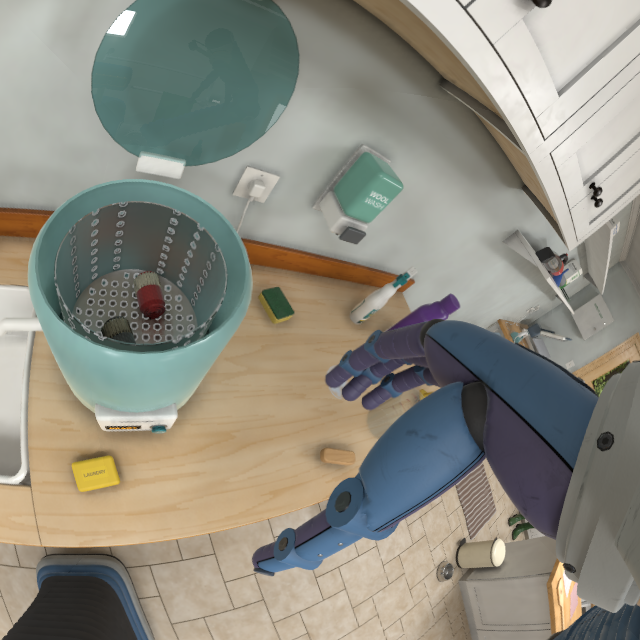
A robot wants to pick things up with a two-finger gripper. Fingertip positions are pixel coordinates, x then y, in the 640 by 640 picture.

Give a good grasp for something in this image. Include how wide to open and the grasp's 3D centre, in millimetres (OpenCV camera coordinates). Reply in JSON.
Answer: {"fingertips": [[333, 445], [335, 471]], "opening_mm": 66, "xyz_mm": [36, 340, 670]}

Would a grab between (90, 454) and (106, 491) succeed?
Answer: Yes

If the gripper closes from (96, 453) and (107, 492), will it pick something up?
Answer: Yes

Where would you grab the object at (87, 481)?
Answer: [[91, 453], [103, 494]]

